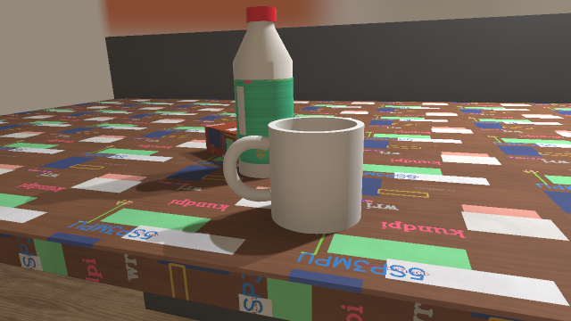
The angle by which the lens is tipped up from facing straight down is 74°.
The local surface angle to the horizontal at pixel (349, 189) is 90°.
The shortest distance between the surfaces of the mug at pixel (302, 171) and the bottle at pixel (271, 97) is 6.4 centimeters.
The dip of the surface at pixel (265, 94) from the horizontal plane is 90°.
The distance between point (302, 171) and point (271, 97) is 13.3 centimeters.
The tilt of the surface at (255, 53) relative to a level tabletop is 62°.
